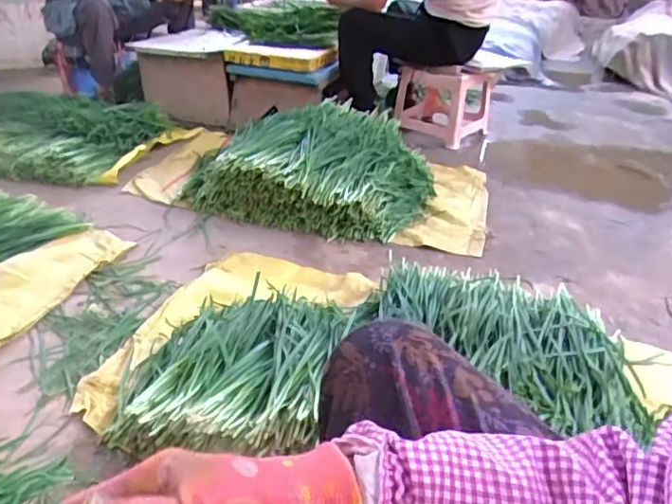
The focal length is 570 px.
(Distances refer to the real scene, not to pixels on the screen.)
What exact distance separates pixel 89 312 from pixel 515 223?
3.501 ft

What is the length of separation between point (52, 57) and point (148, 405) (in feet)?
6.251

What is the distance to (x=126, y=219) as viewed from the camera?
4.493 feet

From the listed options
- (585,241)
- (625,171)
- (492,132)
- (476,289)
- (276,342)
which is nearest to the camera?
(276,342)

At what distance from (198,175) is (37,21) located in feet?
5.109

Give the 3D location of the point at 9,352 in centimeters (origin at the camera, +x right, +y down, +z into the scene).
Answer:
(-57.3, 17.7, 96.5)

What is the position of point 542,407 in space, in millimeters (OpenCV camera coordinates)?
(285, 216, 802)

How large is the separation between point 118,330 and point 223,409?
0.398 meters

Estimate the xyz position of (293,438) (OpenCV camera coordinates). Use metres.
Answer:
(-0.053, 0.229, 0.696)

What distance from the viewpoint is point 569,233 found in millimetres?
1468

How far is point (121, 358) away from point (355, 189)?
0.678m

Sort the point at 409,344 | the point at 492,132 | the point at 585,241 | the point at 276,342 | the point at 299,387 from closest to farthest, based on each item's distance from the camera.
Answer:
the point at 409,344 < the point at 299,387 < the point at 276,342 < the point at 585,241 < the point at 492,132

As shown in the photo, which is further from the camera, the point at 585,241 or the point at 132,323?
the point at 585,241

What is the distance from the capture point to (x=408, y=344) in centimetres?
45.4

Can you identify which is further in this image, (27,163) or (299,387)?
(27,163)

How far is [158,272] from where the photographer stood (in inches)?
47.56

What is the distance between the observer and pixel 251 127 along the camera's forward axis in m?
1.446

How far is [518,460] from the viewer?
1.048ft

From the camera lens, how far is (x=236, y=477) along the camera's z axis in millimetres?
255

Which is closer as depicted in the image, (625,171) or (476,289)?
(476,289)

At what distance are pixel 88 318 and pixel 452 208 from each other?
982mm

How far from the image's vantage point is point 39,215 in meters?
1.305

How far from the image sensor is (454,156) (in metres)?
1.977
